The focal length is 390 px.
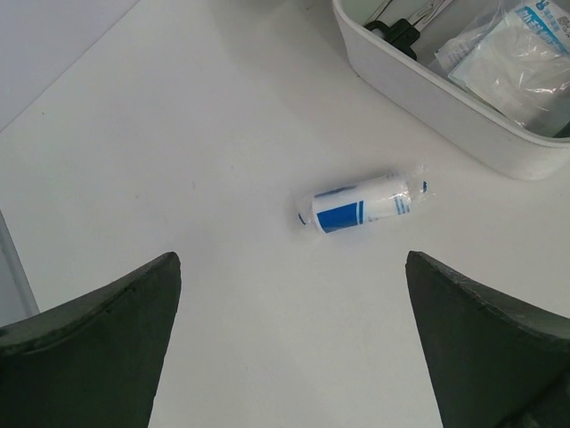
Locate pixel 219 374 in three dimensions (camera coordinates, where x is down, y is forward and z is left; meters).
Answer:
(0.150, 0.359, 0.061)

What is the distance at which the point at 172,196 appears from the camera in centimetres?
41.3

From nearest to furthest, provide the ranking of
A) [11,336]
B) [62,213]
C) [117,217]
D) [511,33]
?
[11,336] → [511,33] → [117,217] → [62,213]

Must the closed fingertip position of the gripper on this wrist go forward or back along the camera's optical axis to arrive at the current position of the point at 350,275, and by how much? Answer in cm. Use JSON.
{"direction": "forward", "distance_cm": 18.5}

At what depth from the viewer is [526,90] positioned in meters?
0.278

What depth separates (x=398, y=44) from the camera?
345 mm

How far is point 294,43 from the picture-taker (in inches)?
15.61

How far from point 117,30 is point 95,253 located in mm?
277

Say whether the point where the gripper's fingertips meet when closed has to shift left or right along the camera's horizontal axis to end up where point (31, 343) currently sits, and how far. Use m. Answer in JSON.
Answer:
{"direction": "left", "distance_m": 0.048}

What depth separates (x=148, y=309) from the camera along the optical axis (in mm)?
117

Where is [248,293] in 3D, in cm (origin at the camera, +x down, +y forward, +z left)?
(7.5, 36.4, 3.4)

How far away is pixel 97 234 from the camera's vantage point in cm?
43.8

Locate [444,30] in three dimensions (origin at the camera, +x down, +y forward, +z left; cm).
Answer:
(-16.3, 33.7, -14.3)

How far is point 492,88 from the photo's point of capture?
0.284 metres

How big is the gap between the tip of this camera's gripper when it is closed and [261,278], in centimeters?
21.9

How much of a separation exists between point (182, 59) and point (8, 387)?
437 millimetres

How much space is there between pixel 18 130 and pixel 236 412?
1.482ft

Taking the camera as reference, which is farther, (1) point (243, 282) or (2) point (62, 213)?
(2) point (62, 213)

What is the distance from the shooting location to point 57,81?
50.4 cm

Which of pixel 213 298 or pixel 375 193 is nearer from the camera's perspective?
pixel 375 193

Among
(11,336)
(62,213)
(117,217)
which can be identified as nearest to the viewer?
(11,336)

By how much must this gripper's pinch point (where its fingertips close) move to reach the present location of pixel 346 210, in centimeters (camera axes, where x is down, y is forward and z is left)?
(-2.1, 16.8, -4.8)

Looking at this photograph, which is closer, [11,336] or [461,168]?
[11,336]

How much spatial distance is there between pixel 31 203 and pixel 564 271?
0.564m

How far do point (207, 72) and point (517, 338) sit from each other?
0.417 metres

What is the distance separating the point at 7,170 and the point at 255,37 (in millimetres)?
365

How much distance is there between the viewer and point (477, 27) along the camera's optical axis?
1.026ft
